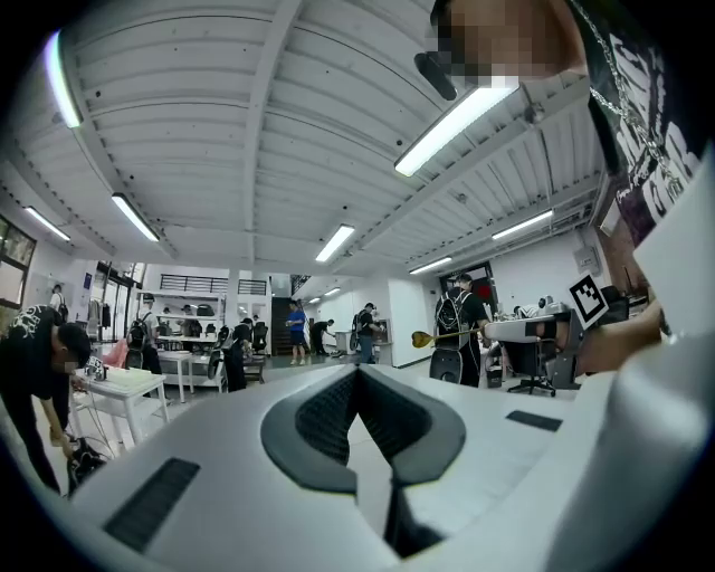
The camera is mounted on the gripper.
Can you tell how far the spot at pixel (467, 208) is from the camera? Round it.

~2.4 m.

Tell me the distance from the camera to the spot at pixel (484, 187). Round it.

~1.9 m.

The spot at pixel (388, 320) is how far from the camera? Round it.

~4.4 m.

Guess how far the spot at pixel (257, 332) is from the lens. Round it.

~4.7 m.

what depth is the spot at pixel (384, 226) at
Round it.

~2.7 m.

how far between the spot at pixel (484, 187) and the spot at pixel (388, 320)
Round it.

~3.6 m.

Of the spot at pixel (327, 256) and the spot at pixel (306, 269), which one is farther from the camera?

The spot at pixel (306, 269).

